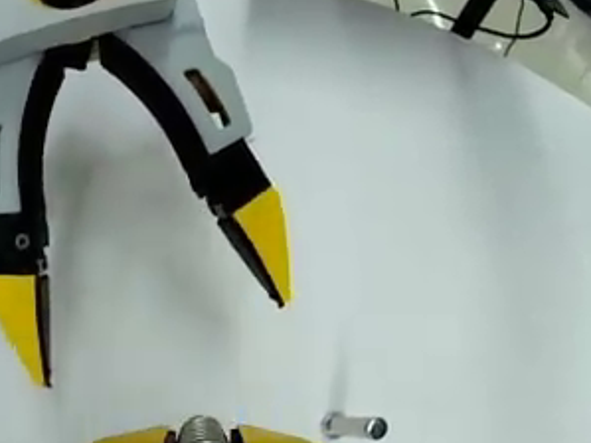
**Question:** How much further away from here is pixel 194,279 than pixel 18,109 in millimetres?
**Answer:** 126 millimeters

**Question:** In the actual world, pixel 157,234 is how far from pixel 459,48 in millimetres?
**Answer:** 424 millimeters

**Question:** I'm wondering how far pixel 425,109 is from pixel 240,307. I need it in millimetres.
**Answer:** 261 millimeters

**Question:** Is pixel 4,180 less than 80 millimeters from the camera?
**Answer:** no

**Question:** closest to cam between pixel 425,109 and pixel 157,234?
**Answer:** pixel 157,234

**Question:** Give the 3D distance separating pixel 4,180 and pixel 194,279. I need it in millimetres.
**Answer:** 142 millimeters

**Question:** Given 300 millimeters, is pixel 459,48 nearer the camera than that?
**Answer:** no

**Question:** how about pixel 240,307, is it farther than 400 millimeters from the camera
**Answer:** no

